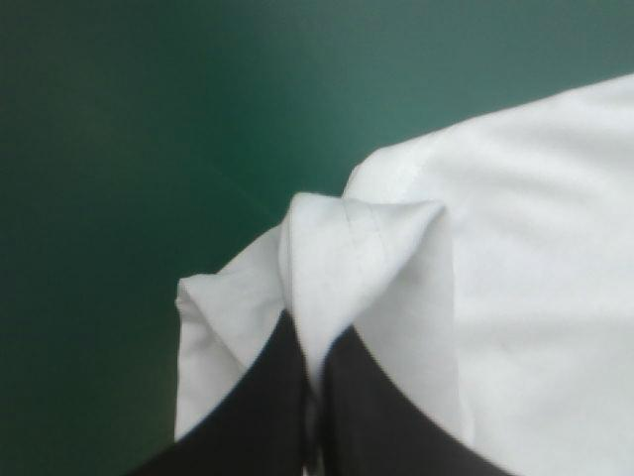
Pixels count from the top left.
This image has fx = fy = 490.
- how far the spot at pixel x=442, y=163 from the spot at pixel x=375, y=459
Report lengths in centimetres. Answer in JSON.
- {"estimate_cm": 15.2}
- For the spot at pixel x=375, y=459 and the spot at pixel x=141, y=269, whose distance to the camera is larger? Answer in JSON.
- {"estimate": "spot at pixel x=141, y=269"}
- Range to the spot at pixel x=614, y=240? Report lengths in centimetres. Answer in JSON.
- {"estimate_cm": 18.7}
